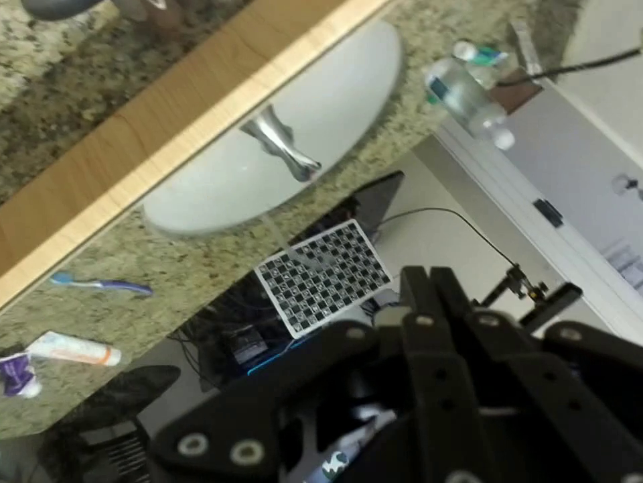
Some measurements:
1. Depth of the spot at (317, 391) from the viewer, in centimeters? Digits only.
10.5
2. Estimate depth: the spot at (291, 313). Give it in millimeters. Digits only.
950
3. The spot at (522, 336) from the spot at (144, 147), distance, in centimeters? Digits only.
32.4
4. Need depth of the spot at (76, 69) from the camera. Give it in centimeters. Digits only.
41.1
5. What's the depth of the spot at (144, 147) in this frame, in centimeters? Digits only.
37.2
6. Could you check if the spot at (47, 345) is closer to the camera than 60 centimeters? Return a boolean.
False
